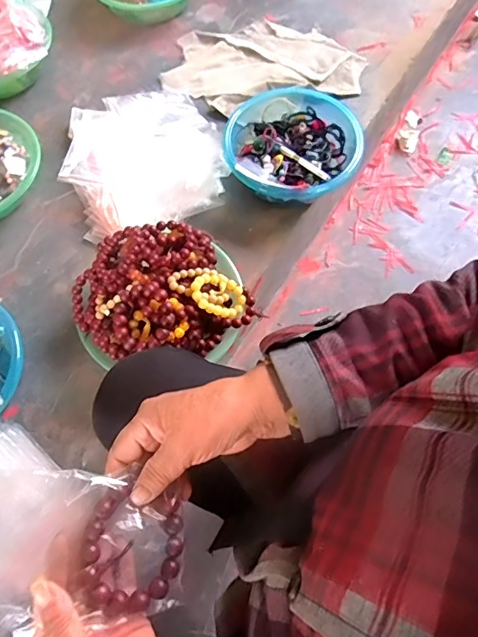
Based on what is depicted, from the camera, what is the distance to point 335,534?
24.7 centimetres

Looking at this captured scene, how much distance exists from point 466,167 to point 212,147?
62.9 cm

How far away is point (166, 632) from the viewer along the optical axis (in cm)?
78.0

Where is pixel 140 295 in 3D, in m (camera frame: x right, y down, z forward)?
(-0.127, -0.030, 0.597)

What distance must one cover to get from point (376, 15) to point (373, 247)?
497mm

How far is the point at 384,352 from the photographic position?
336 mm

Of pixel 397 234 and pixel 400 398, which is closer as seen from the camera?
pixel 400 398

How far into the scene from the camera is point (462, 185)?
3.542 feet

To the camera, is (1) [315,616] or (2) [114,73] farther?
(2) [114,73]

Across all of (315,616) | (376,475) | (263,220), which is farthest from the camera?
(263,220)

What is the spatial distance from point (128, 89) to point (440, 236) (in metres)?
0.71

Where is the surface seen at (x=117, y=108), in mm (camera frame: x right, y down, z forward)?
(-222, -381, 846)

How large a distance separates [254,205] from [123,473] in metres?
0.57

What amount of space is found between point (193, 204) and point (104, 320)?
27.5 centimetres

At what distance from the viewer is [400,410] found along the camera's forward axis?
270 mm

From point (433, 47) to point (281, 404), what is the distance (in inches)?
39.79

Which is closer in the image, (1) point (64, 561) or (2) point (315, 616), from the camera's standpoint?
(2) point (315, 616)

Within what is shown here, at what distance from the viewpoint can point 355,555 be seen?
0.749ft

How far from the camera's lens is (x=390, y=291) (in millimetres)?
987

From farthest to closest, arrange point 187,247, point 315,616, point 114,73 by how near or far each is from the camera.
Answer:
point 114,73 > point 187,247 > point 315,616

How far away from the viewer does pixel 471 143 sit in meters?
1.12

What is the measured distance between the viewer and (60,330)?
2.344 feet

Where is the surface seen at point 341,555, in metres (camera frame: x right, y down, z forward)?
(0.050, 0.118, 0.235)
